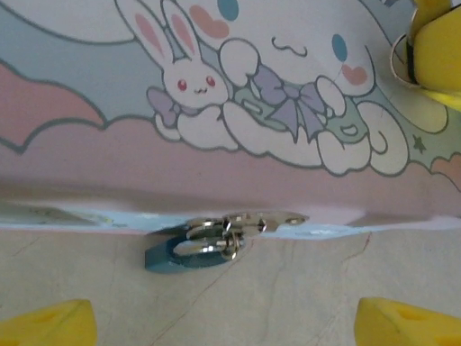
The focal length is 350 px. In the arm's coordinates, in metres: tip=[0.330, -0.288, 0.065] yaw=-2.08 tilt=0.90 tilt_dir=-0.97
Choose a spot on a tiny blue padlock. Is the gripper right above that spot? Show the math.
Tiny blue padlock: at (175, 255)
Spot straight below the gripper: (165, 314)
Offset right in the image ≈ -0.008 m (measured parallel to the ground, though from here the point appears right of the landing spot)
Offset up in the image ≈ 0.017 m
Image right, in the arm's axes = (cos(yaw), sin(yaw)) = (cos(-2.08), sin(-2.08)) = (-0.487, -0.873)
Image up, in the arm's axes = (-sin(yaw), cos(yaw)) = (0.873, -0.487)
Move = offset right · image right + offset up · image up = -0.008 · (-0.487, -0.873) + 0.017 · (0.873, -0.487) = (0.019, -0.001) m
New position = tip + move = (0.330, -0.288) + (0.019, -0.001) = (0.349, -0.289) m
Distance to move = √(0.019² + (-0.001)²) = 0.019 m
Lined up (within 0.02 m)? 0.019 < 0.02, so yes
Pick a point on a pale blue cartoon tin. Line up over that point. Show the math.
Pale blue cartoon tin: at (75, 75)
Spot straight below the gripper: (165, 314)
Offset right in the image ≈ -0.046 m
Offset up in the image ≈ 0.039 m
Image right, in the arm's axes = (cos(yaw), sin(yaw)) = (cos(-2.08), sin(-2.08)) = (-0.487, -0.873)
Image up, in the arm's axes = (-sin(yaw), cos(yaw)) = (0.873, -0.487)
Move = offset right · image right + offset up · image up = -0.046 · (-0.487, -0.873) + 0.039 · (0.873, -0.487) = (0.056, 0.021) m
New position = tip + move = (0.330, -0.288) + (0.056, 0.021) = (0.386, -0.267) m
Distance to move = √(0.056² + 0.021²) = 0.060 m
Lined up before moving (within 0.02 m)? 0.060 ≥ 0.02, so no
